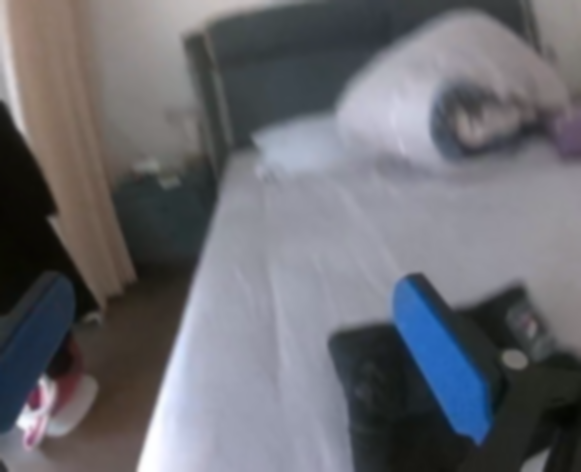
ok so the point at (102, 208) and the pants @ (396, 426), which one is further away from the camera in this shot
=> The point at (102, 208), I'd say.
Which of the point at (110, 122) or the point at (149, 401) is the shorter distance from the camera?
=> Closer: the point at (149, 401)
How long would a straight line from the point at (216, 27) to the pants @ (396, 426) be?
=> About 6.6 feet.
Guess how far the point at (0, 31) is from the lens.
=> About 3.4 feet.
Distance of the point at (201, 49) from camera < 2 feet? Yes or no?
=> no
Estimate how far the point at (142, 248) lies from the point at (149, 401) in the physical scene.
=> About 3.1 feet.
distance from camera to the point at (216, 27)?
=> Looks like 6.0 feet.
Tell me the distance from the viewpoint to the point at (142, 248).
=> 6.2 feet or so.
